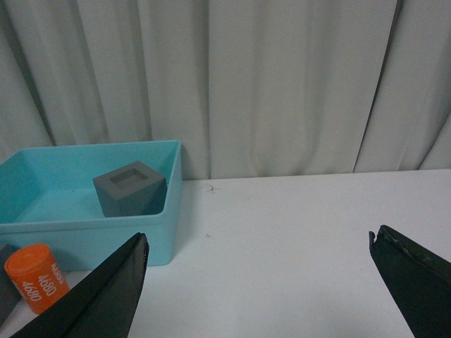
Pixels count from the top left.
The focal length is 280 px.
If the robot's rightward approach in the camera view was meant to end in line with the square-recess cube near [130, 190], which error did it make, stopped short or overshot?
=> overshot
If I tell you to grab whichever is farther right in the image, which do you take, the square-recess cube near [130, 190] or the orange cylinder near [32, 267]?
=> the square-recess cube
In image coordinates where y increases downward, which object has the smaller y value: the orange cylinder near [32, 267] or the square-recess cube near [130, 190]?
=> the square-recess cube
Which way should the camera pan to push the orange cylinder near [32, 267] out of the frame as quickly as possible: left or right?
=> right
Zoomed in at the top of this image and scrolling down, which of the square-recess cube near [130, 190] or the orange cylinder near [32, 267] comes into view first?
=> the square-recess cube
